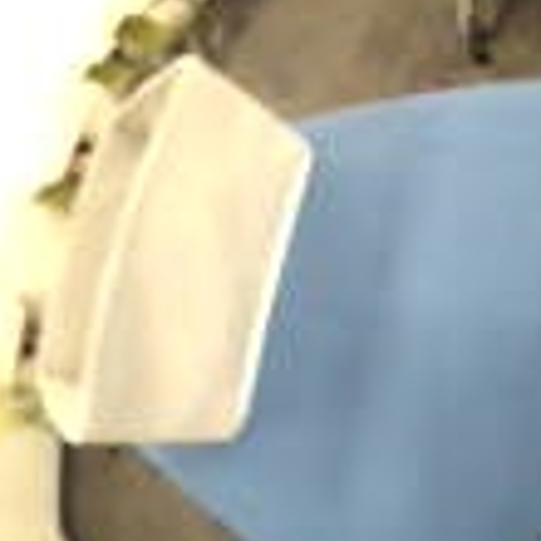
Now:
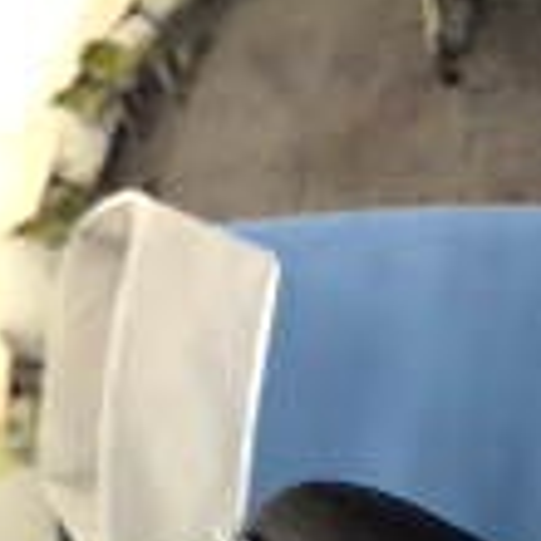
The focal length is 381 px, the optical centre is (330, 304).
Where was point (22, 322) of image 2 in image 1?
[38, 283]
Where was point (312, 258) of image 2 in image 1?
[350, 140]
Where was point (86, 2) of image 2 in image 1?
out of view
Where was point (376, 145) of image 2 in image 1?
hidden
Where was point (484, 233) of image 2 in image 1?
[518, 103]
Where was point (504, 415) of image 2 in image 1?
out of view
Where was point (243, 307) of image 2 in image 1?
[272, 184]
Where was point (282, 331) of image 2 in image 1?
[310, 213]
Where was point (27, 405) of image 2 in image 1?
[34, 368]
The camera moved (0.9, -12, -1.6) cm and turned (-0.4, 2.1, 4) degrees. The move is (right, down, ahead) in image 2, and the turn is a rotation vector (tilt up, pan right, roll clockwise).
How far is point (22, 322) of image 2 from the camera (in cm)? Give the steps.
Same point in image 1: (38, 283)
Lens distortion: too large to triangulate
Depth ≈ 222.9 cm
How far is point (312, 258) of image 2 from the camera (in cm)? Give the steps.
Same point in image 1: (350, 140)
Lens distortion: too large to triangulate
Depth ≈ 38.6 cm
